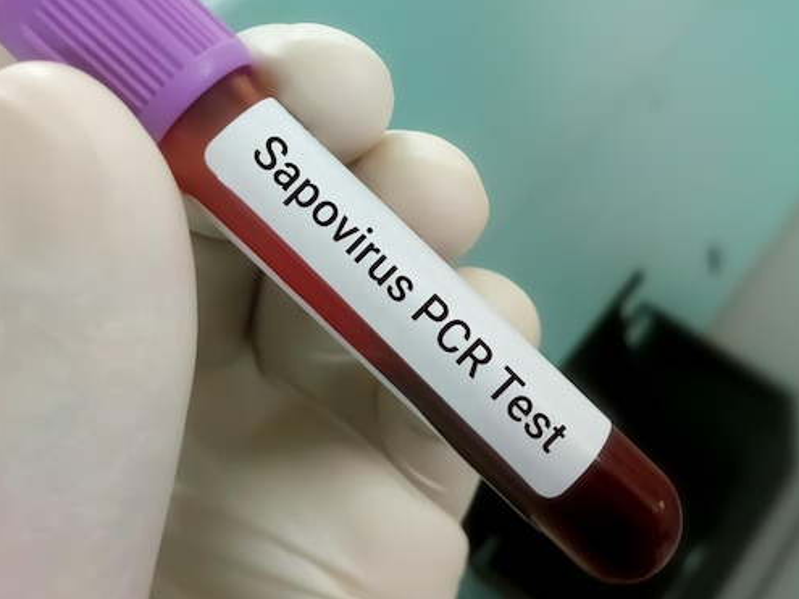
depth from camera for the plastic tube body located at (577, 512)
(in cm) Approximately 14.1 centimetres
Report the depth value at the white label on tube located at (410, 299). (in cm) Approximately 13.5 centimetres
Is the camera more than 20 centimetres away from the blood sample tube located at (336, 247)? No
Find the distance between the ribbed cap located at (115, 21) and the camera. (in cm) Approximately 12.9 centimetres
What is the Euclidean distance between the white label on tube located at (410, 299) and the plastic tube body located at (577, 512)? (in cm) Approximately 2.6 centimetres
